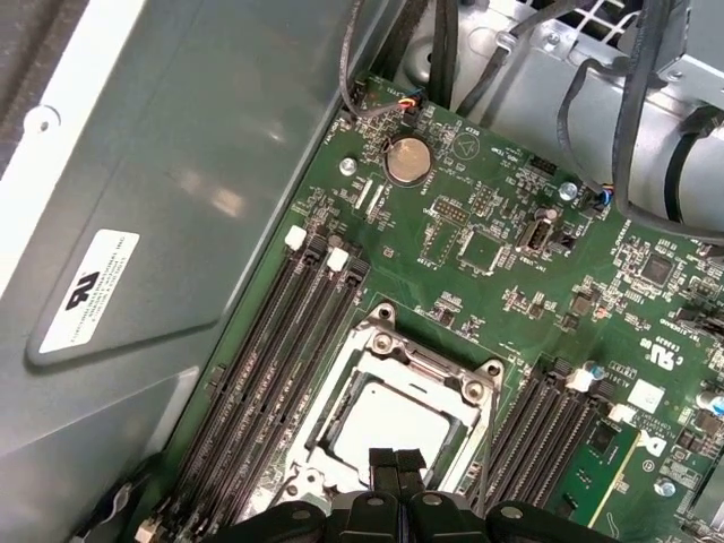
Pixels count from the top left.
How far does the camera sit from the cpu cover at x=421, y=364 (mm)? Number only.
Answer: 199
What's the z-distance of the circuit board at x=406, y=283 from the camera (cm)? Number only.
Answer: 20.5
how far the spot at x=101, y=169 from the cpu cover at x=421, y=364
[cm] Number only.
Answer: 14.9
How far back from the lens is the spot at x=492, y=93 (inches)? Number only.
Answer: 8.6
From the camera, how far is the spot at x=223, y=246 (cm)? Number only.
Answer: 16.4
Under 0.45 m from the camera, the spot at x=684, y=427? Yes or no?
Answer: Yes.
